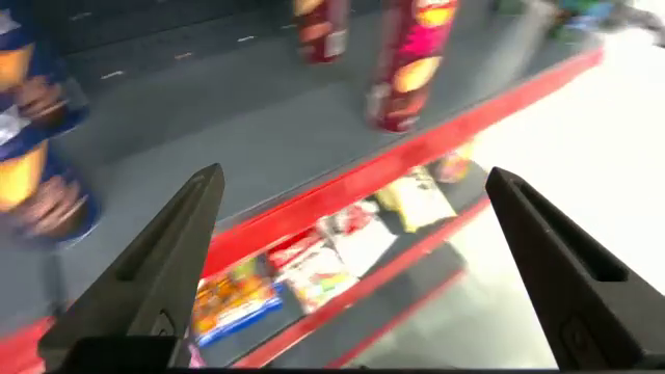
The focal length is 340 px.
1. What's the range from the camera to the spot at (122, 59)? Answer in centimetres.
46.0 cm
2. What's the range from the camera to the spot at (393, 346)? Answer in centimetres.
122.6 cm
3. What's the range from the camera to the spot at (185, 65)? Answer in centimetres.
49.7 cm
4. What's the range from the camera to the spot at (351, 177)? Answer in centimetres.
37.5 cm
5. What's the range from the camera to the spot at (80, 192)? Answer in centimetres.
29.7 cm
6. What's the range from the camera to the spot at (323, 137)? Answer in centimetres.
40.9 cm
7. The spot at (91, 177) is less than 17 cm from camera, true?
No
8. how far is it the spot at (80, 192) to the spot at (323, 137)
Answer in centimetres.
24.6 cm
